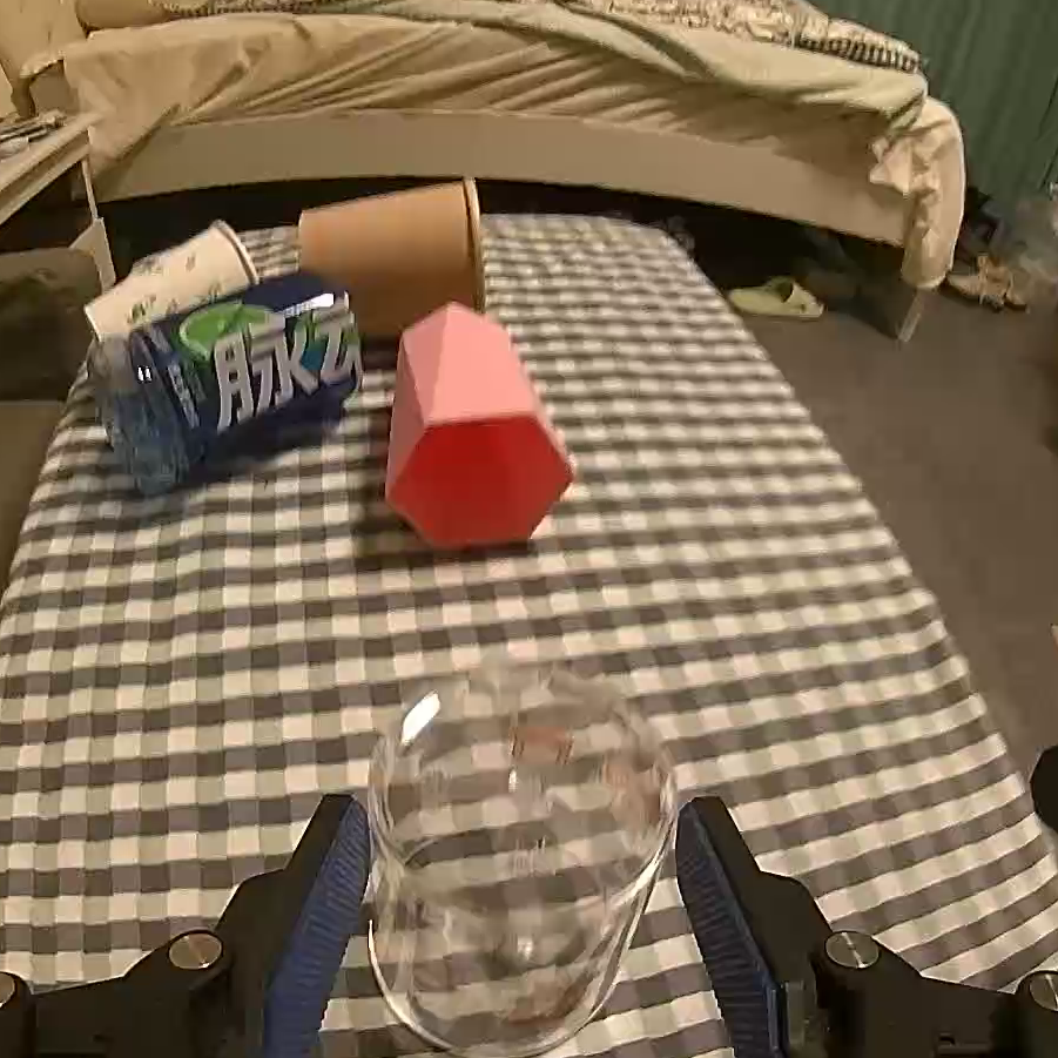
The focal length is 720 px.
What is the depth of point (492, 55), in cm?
99.0
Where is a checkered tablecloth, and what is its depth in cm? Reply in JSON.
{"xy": [334, 648], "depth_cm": 24.7}
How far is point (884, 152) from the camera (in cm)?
109.1
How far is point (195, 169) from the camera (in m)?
1.079
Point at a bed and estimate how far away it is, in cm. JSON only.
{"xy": [498, 85], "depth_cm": 103.5}
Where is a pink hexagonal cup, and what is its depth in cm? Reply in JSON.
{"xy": [469, 437], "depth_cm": 23.7}
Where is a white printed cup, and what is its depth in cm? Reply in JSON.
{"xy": [169, 278], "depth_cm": 28.1}
